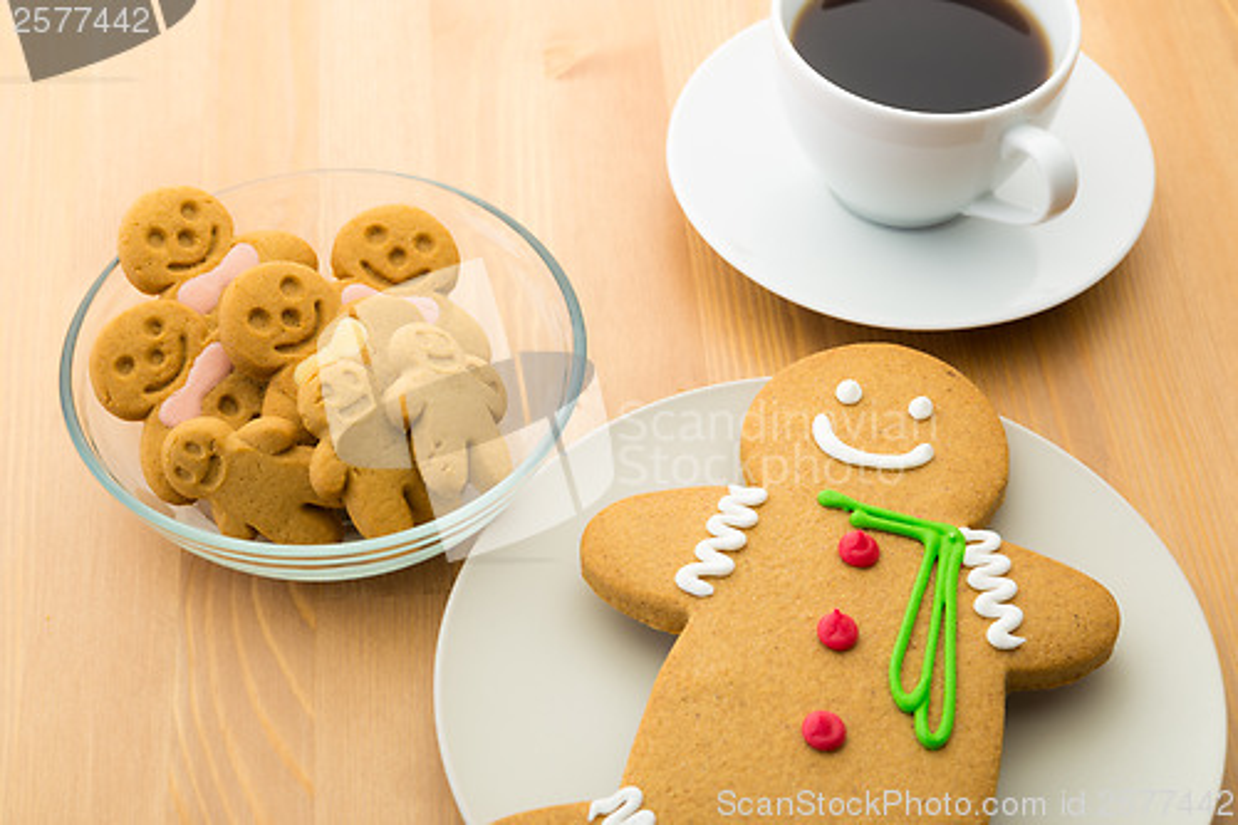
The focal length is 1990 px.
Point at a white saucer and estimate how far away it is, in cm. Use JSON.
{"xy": [885, 261], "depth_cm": 68.6}
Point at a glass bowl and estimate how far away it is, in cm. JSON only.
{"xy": [486, 293], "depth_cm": 68.1}
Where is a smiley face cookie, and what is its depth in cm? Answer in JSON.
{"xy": [251, 479], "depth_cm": 59.6}
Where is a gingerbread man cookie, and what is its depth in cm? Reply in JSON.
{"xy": [360, 449], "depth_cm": 59.5}
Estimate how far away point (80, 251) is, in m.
0.713
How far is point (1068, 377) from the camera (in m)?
0.681
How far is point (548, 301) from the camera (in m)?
0.679
